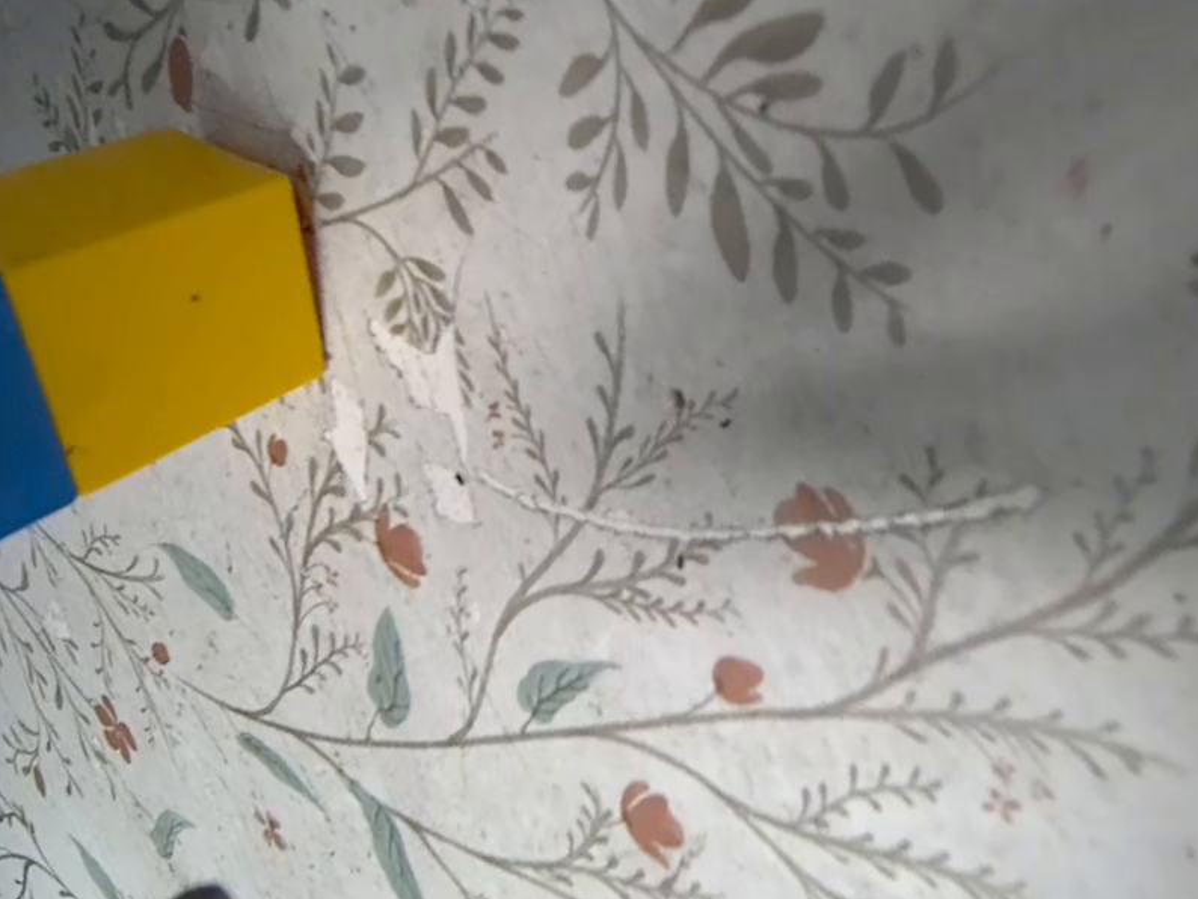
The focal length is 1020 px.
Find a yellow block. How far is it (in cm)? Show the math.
Position in the image: (136, 243)
Endpoints: (74, 153), (215, 429)
Span in pixels = √((215 - 74)² + (429 - 153)²) = 310 px
Actual span ≈ 4.3 cm
Distance from the camera = focal length × actual span / span in pixels = 1020 × 4.3 / 310 = 14.1 cm
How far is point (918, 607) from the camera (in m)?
0.111
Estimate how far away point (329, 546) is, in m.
0.177
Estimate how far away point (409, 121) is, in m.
0.137
